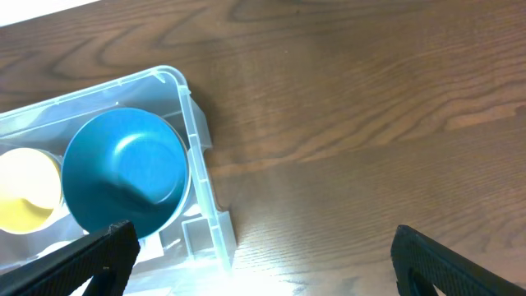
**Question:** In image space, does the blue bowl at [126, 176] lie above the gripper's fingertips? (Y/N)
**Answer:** Y

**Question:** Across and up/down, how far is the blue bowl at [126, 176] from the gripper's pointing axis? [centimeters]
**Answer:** left by 20.1 centimeters and down by 13.3 centimeters

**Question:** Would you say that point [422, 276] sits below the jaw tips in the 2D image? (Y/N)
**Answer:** Y

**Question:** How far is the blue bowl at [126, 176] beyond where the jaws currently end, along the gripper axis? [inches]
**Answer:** approx. 10.6 inches

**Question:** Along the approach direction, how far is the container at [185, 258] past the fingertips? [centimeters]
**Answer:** approx. 23.1 centimeters

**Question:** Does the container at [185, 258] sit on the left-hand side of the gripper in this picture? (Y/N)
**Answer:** Y

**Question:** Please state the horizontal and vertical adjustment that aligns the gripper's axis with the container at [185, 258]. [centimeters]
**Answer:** left by 11.9 centimeters and down by 25.8 centimeters

